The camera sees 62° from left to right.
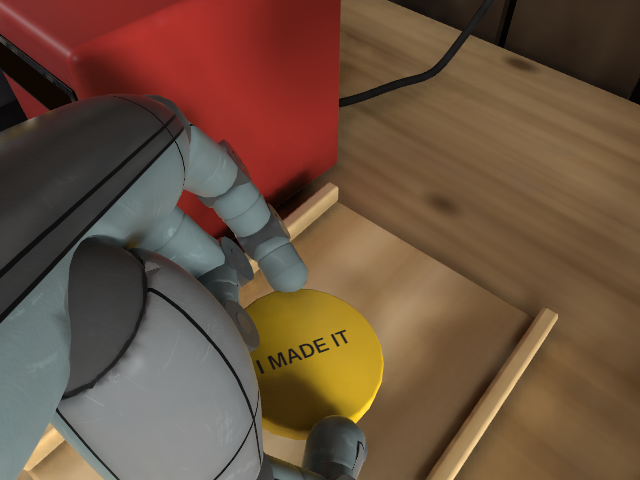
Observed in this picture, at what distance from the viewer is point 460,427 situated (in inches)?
8.91

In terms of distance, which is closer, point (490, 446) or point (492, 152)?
point (490, 446)

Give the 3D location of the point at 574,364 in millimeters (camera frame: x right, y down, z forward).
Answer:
(123, 60, 257)

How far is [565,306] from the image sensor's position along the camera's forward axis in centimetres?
27.8

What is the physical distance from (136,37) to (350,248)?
0.488 feet

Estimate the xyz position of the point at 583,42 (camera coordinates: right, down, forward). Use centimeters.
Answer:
(19.8, -14.8, 40.1)

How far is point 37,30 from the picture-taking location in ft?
0.63

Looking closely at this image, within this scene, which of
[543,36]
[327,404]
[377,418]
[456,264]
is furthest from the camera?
[543,36]

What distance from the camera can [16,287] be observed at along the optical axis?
0.07 metres

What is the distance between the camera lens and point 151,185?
0.359ft

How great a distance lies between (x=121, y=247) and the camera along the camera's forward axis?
99 millimetres

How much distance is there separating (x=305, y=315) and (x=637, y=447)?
0.16 m

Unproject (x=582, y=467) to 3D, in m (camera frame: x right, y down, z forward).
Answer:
(0.112, 0.097, 0.227)

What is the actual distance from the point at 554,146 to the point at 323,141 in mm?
161

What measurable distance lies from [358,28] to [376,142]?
152mm

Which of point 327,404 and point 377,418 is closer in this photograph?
point 327,404

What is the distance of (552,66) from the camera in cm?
42.9

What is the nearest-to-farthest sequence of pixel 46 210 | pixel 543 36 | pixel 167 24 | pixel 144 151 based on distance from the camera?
pixel 46 210, pixel 144 151, pixel 167 24, pixel 543 36

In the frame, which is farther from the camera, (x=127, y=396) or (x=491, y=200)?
(x=491, y=200)

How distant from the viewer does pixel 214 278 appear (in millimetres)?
175

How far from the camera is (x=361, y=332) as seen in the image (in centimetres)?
20.1

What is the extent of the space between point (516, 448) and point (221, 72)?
208mm

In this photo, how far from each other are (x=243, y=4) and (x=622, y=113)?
296 millimetres
